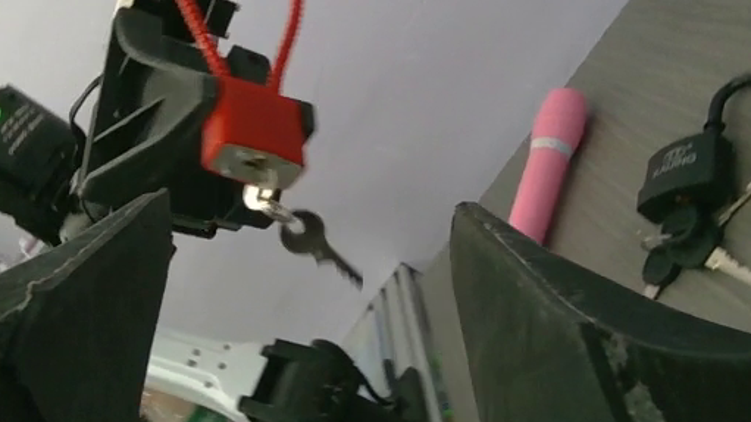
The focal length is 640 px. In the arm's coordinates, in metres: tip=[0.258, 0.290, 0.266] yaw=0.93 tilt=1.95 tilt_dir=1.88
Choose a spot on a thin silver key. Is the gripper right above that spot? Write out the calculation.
Thin silver key: at (722, 260)
Where the gripper would land: below the picture
Offset right in the picture ≈ 0.059 m
Offset up in the picture ≈ 0.202 m
Picture right, in the arm's axes = (cos(yaw), sin(yaw)) = (cos(0.93), sin(0.93)) = (0.598, 0.802)
Picture up, in the arm's axes = (-sin(yaw), cos(yaw)) = (-0.802, 0.598)
Move = offset right × picture right + offset up × picture up = 0.059 × (0.598, 0.802) + 0.202 × (-0.802, 0.598) = (-0.127, 0.168) m
Target = tip + move = (0.258, 0.290) + (-0.127, 0.168) = (0.131, 0.458) m
Length of the move = √((-0.127)² + 0.168²) = 0.211 m
Lined up (within 0.02 m)? 0.211 ≥ 0.02, so no
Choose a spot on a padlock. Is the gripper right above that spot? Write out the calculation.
Padlock: at (254, 124)
Where the gripper would land: below the picture
Offset right in the picture ≈ -0.003 m
Offset up in the picture ≈ 0.070 m
Picture right, in the arm's axes = (cos(yaw), sin(yaw)) = (cos(0.93), sin(0.93)) = (0.598, 0.802)
Picture up, in the arm's axes = (-sin(yaw), cos(yaw)) = (-0.802, 0.598)
Move = offset right × picture right + offset up × picture up = -0.003 × (0.598, 0.802) + 0.070 × (-0.802, 0.598) = (-0.058, 0.039) m
Target = tip + move = (0.258, 0.290) + (-0.058, 0.039) = (0.200, 0.329) m
Length of the move = √((-0.058)² + 0.039²) = 0.070 m
Lined up (within 0.02 m)? 0.070 ≥ 0.02, so no
